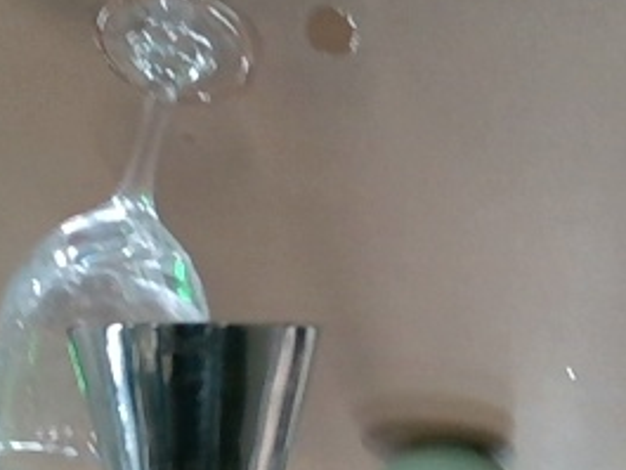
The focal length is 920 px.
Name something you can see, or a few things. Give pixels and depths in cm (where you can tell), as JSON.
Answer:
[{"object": "glass", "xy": [46, 315]}, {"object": "cup", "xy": [194, 435], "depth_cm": 13.2}]

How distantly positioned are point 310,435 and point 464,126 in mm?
470

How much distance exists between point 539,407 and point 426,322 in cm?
16.3

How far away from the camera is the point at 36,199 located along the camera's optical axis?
528 millimetres

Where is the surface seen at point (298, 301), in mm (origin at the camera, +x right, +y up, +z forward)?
(-10, -44, 602)

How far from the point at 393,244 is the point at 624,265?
129 millimetres

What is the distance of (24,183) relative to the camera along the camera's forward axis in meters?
0.514

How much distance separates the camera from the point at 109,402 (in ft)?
0.448

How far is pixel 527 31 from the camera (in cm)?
37.6

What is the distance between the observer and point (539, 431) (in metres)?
0.755

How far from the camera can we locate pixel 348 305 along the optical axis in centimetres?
59.7

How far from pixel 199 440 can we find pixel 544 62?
30.0 centimetres

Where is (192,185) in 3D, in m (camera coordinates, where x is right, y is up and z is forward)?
(-0.066, 0.026, 0.497)

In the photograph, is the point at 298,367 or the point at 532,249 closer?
the point at 298,367

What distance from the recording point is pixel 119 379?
135 millimetres

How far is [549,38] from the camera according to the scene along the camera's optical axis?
0.379 meters

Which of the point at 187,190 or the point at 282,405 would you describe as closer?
the point at 282,405

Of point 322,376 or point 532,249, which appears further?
point 322,376
